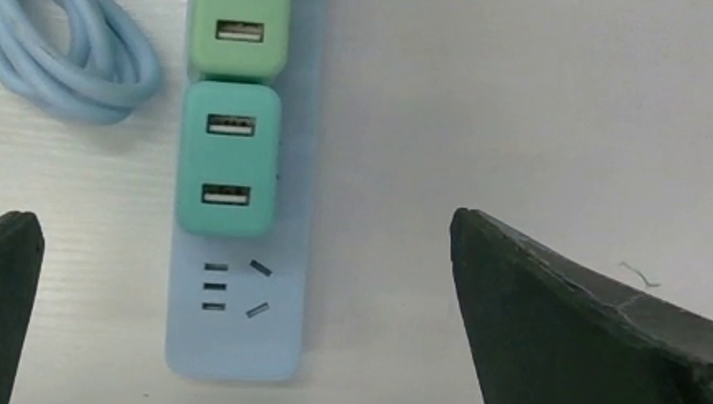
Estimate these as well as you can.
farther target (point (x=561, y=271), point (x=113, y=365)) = Point (x=113, y=365)
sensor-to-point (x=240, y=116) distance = 0.181 metres
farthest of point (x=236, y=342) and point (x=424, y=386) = Point (x=424, y=386)
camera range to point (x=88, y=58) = 0.226 metres
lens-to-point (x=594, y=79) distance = 0.276 metres
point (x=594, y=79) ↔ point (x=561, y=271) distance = 0.182 metres
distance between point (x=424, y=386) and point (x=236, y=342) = 0.078 metres
